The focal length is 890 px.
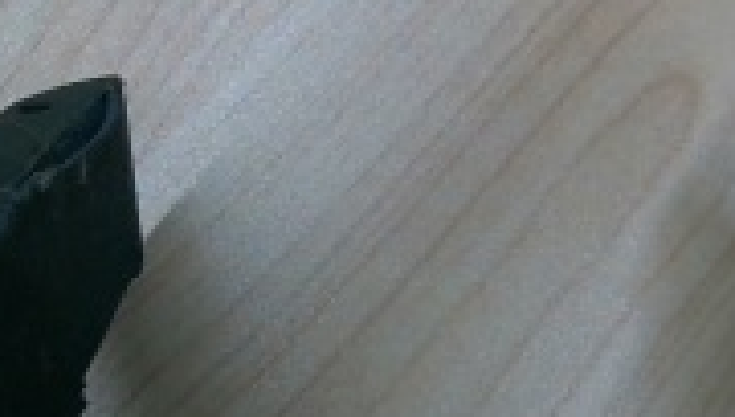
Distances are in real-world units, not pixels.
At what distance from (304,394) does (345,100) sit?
0.121ft

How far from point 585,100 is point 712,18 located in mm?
22

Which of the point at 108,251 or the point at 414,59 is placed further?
the point at 414,59

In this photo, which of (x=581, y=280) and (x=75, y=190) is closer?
(x=75, y=190)

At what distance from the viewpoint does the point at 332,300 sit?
10.3 cm

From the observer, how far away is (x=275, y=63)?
11.4 cm

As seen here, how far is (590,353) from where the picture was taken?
100 millimetres

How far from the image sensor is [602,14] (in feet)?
0.380

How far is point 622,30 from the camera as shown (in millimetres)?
115

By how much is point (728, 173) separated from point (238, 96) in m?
0.062

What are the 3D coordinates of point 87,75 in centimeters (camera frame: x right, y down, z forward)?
(-3.6, -1.7, 11.5)

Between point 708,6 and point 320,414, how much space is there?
0.073 meters

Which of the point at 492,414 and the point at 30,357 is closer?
the point at 30,357

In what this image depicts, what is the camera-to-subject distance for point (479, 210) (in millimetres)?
107

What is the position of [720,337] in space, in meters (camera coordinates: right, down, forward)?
(0.040, 0.015, 0.101)

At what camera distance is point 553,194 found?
10.7cm

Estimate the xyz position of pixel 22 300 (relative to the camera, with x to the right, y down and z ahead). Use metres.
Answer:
(-0.027, 0.007, 0.071)

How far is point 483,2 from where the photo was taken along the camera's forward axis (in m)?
0.117

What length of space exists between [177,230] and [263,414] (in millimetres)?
24

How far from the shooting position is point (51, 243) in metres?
0.075
